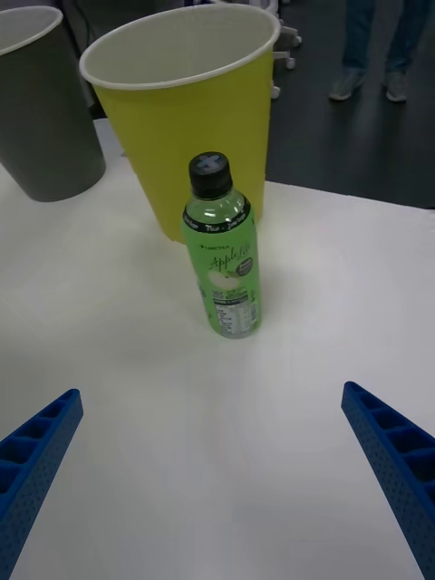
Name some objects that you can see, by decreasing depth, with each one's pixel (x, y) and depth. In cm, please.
1. dark gray bucket: [50, 145]; 54.0 cm
2. yellow bucket: [175, 86]; 30.2 cm
3. green bottle: [218, 228]; 27.4 cm

